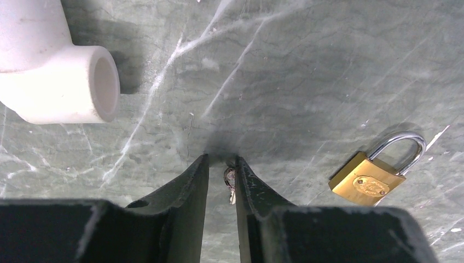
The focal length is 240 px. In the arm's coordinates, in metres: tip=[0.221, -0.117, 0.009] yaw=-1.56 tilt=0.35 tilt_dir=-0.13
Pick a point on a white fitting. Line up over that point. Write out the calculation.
White fitting: at (60, 79)
Where the gripper would land: (221, 158)
Gap right in the image: about -0.059 m
Gap up in the image: about 0.064 m
Image right, in the arm's axes = (cos(yaw), sin(yaw)) = (cos(-1.56), sin(-1.56)) = (0.011, -1.000)
Image up, in the arm's axes = (-sin(yaw), cos(yaw)) = (1.000, 0.011)
Move = gap right * image right + gap up * image up = -0.059 * (0.011, -1.000) + 0.064 * (1.000, 0.011) = (0.063, 0.060) m
Target = tip + move = (0.221, -0.117) + (0.063, 0.060) = (0.284, -0.057) m
Distance to move = sqrt(0.063^2 + 0.060^2) = 0.087 m
Lined up to begin with (within 0.02 m)? 0.087 >= 0.02, so no
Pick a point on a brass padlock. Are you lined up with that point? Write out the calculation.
Brass padlock: at (366, 179)
Where the gripper would land: (221, 158)
Gap right in the image: about 0.090 m
Gap up in the image: about -0.008 m
Image right, in the arm's axes = (cos(yaw), sin(yaw)) = (cos(-1.56), sin(-1.56)) = (0.011, -1.000)
Image up, in the arm's axes = (-sin(yaw), cos(yaw)) = (1.000, 0.011)
Move = gap right * image right + gap up * image up = 0.090 * (0.011, -1.000) + (-0.008) * (1.000, 0.011) = (-0.007, -0.090) m
Target = tip + move = (0.221, -0.117) + (-0.007, -0.090) = (0.214, -0.207) m
Distance to move = sqrt((-0.007)^2 + (-0.090)^2) = 0.090 m
Lined up (within 0.02 m)? 0.090 >= 0.02, so no
